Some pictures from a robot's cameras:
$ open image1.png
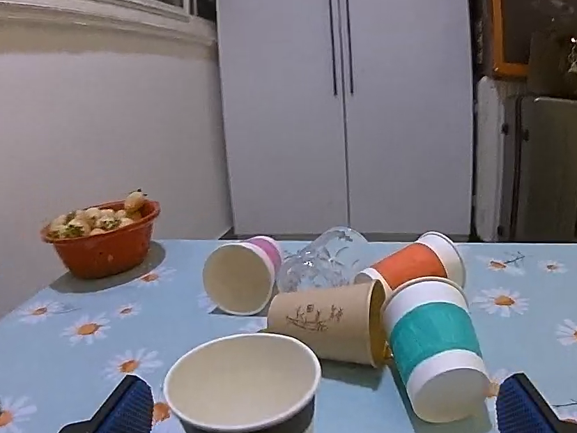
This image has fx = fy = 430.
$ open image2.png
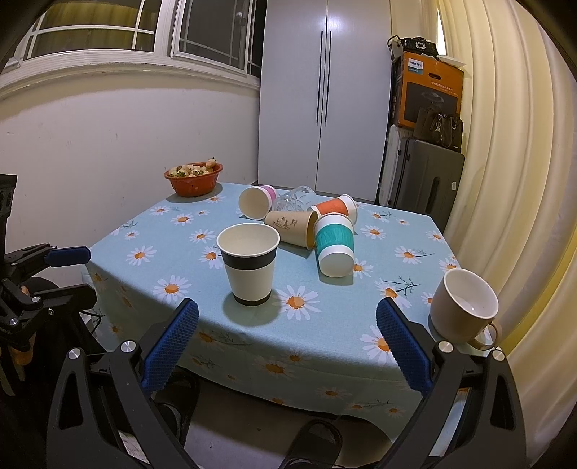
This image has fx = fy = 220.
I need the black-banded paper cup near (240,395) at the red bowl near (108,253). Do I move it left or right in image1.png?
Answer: left
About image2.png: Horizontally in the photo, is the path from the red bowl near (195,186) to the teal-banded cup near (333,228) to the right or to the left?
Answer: right
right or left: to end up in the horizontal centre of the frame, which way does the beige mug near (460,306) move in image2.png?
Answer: left
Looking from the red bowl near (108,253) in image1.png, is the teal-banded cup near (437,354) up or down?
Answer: down
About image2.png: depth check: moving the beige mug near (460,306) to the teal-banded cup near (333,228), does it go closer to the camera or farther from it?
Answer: farther
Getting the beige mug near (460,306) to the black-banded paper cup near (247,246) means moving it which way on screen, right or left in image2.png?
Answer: left
